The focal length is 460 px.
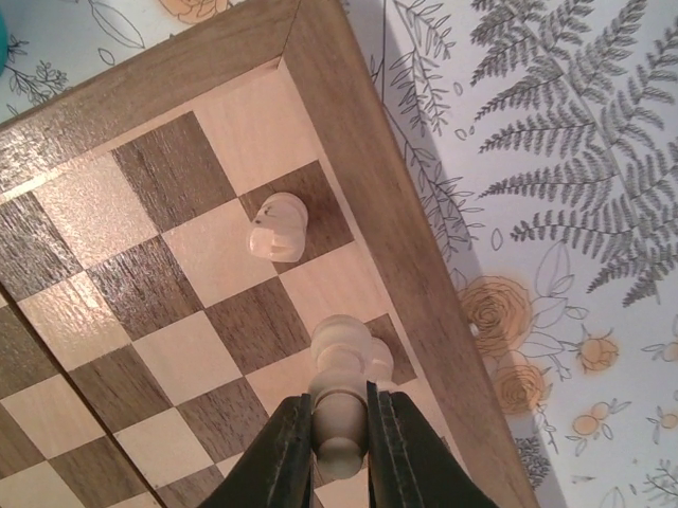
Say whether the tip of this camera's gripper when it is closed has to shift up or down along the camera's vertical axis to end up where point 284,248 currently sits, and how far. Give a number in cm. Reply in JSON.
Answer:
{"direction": "up", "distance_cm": 3.6}

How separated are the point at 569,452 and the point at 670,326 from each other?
3.03 inches

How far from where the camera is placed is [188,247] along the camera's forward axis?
157 millimetres

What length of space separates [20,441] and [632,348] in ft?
0.865

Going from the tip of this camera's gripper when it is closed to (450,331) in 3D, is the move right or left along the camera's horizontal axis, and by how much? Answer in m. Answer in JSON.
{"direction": "right", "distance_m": 0.040}

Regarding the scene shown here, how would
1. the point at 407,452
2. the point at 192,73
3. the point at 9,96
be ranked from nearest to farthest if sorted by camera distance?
the point at 407,452, the point at 192,73, the point at 9,96

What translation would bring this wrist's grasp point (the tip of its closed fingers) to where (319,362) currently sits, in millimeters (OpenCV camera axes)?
(-7, -9, 13)

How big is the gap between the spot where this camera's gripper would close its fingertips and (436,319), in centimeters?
8.4

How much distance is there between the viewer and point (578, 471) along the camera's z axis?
227mm

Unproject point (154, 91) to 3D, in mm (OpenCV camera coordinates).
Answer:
(-58, -51, 142)

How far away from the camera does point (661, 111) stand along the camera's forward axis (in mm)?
177

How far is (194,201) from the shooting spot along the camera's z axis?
0.500 feet

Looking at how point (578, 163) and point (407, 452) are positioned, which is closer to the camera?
point (407, 452)

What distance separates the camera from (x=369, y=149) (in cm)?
15.1

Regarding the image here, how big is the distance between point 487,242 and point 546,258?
0.027m

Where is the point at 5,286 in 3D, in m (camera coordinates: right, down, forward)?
(-0.116, 0.011, 0.156)

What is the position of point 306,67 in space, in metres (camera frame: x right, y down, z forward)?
(-0.010, -0.058, 0.142)

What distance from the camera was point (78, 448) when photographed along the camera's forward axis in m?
0.177

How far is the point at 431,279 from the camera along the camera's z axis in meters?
0.166

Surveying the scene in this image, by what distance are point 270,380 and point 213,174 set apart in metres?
0.080

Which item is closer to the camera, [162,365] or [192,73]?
[192,73]

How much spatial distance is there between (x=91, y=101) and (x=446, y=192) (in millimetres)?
129

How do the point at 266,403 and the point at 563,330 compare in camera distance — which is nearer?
the point at 266,403

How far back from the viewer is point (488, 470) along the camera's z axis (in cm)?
19.2

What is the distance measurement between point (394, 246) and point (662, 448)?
7.33 inches

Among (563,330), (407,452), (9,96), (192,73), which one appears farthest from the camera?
(563,330)

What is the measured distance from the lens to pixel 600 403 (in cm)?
21.5
